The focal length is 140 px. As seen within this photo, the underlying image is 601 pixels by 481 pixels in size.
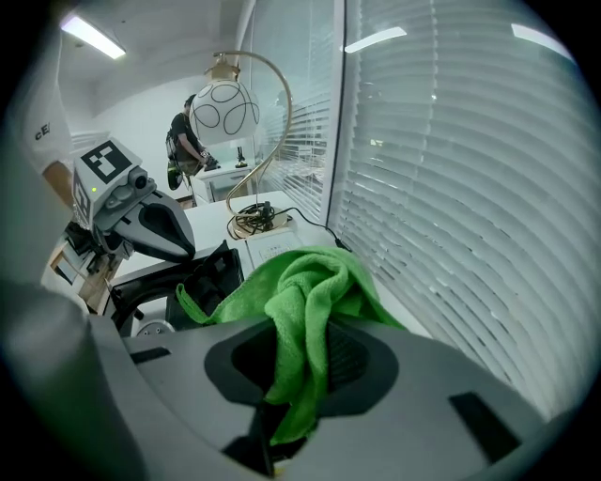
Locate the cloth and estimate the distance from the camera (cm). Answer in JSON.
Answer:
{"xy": [300, 290], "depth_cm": 9.3}

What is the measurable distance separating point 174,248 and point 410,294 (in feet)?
1.222

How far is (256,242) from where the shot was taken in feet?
0.633

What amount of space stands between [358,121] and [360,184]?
0.424 feet

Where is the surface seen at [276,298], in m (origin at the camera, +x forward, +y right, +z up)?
(0.091, -0.018, -0.039)

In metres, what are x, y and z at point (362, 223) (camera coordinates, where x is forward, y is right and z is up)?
(0.300, 0.131, 0.039)

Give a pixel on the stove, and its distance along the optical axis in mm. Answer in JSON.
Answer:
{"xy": [202, 277], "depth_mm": 137}

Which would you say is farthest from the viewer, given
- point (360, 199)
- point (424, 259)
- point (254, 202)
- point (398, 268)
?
point (254, 202)

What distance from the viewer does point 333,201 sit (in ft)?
1.114

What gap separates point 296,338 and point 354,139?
33.6 cm

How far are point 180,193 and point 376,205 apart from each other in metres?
3.626

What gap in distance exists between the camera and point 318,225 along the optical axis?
394mm

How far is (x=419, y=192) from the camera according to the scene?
169mm

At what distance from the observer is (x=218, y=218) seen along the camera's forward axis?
414 millimetres

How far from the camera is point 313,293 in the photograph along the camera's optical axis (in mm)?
86

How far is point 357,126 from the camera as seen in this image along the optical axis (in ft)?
0.743

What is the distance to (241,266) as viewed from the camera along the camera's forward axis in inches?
6.30

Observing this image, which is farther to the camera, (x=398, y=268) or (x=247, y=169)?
(x=247, y=169)

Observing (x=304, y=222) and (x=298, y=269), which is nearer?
(x=298, y=269)
